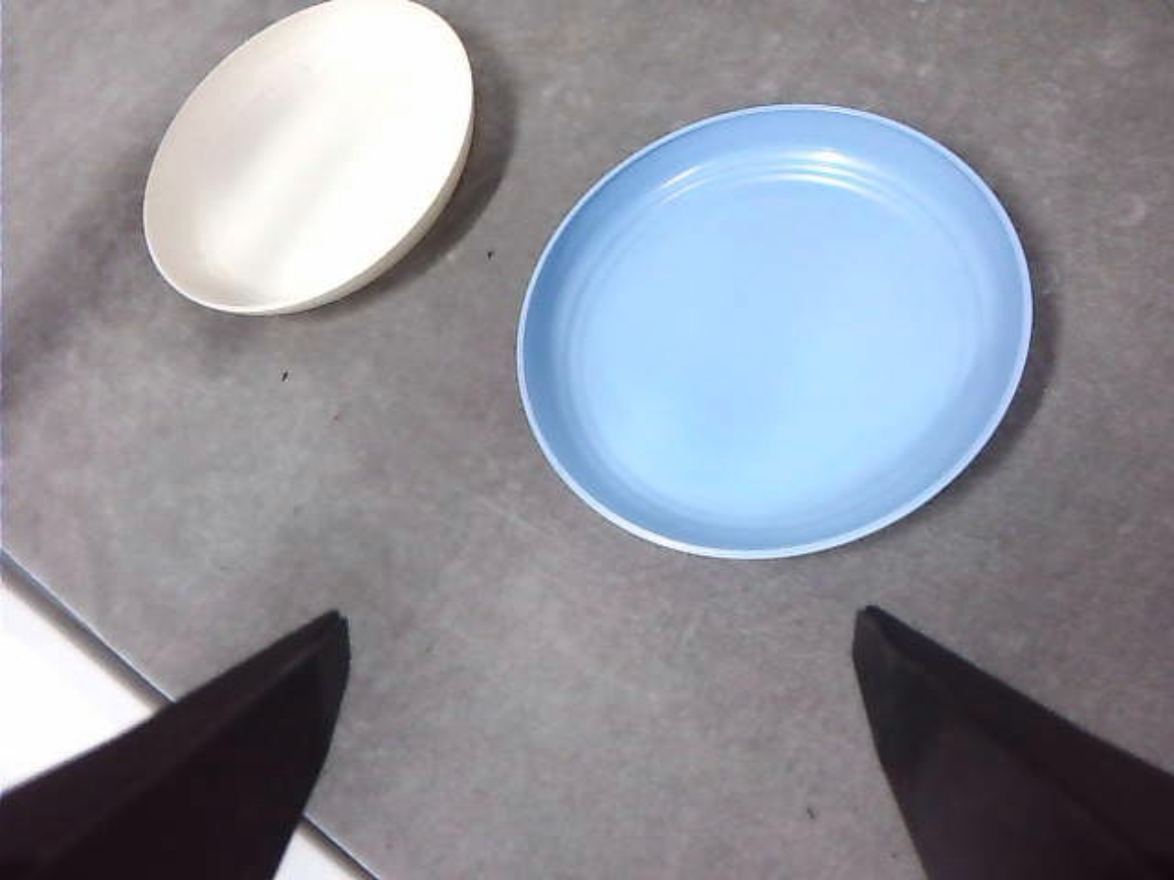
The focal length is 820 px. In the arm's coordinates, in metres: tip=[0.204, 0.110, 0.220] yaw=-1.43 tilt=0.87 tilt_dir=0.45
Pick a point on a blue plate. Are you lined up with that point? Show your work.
Blue plate: pixel (776, 329)
Spot straight below the gripper: (788, 751)
Gap right in the image ≈ 0.012 m
Gap up in the image ≈ 0.163 m
Image right, in the arm's axes = (cos(yaw), sin(yaw)) = (cos(-1.43), sin(-1.43)) = (0.140, -0.990)
Image up, in the arm's axes = (-sin(yaw), cos(yaw)) = (0.990, 0.140)
Move = gap right × image right + gap up × image up = 0.012 × (0.140, -0.990) + 0.163 × (0.990, 0.140) = (0.163, 0.011) m
New position = tip + move = (0.204, 0.110) + (0.163, 0.011) = (0.367, 0.121) m
Length of the move = √(0.163² + 0.011²) = 0.163 m
Lined up (within 0.02 m)? 0.163 ≥ 0.02, so no
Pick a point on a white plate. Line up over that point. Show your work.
White plate: pixel (307, 164)
Spot straight below the gripper: (788, 751)
Gap right in the image ≈ -0.234 m
Gap up in the image ≈ 0.312 m
Image right, in the arm's axes = (cos(yaw), sin(yaw)) = (cos(-1.43), sin(-1.43)) = (0.140, -0.990)
Image up, in the arm's axes = (-sin(yaw), cos(yaw)) = (0.990, 0.140)
Move = gap right × image right + gap up × image up = -0.234 × (0.140, -0.990) + 0.312 × (0.990, 0.140) = (0.276, 0.275) m
New position = tip + move = (0.204, 0.110) + (0.276, 0.275) = (0.480, 0.385) m
Length of the move = √(0.276² + 0.275²) = 0.390 m
Already lined up (within 0.02 m)? 0.390 ≥ 0.02, so no
